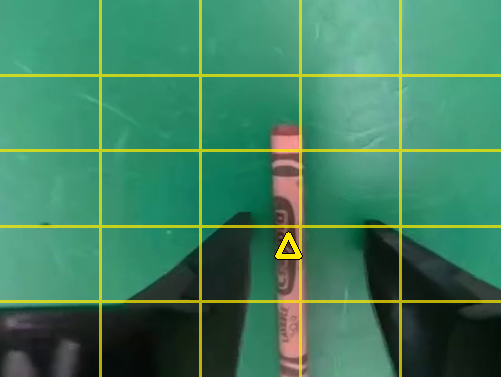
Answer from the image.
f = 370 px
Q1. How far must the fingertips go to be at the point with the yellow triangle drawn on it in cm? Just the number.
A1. 1.0

